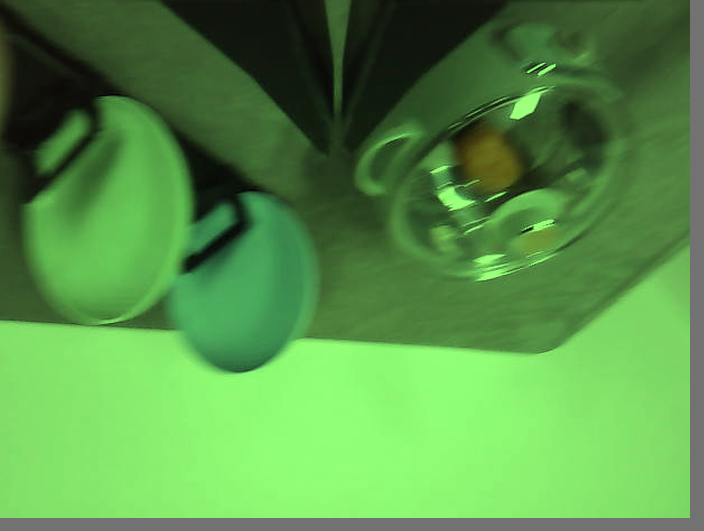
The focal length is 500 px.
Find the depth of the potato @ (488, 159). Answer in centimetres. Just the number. 50.1
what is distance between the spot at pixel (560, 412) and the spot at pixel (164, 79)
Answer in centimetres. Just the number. 94.4
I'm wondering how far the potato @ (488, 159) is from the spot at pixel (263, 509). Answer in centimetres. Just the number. 52.3
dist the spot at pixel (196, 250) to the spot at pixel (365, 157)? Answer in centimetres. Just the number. 24.7
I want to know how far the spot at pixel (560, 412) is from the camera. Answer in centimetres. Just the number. 102.6
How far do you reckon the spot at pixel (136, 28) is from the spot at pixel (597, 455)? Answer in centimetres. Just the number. 104.1
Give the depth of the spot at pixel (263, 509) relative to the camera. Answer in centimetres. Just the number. 67.1
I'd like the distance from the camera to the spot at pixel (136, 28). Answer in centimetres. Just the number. 43.3
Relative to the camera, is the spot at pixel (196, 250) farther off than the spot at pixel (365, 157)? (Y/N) Y.
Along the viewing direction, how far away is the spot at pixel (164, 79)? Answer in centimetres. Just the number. 47.2
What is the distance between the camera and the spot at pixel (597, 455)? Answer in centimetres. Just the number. 98.8
